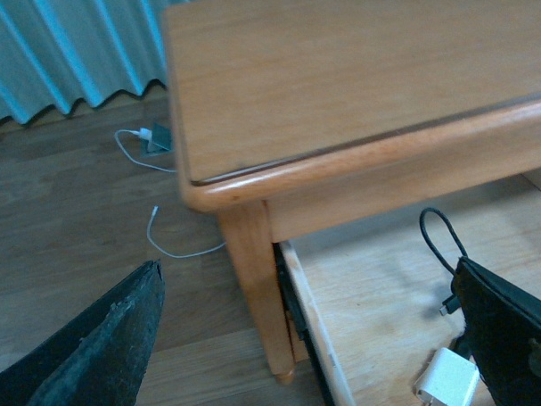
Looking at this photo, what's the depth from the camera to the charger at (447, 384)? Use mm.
299 mm
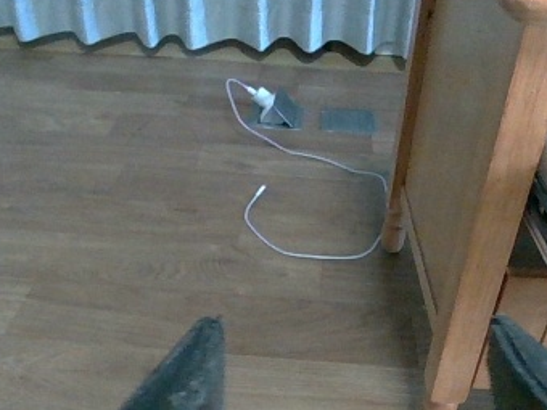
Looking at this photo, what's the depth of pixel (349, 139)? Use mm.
1346 mm
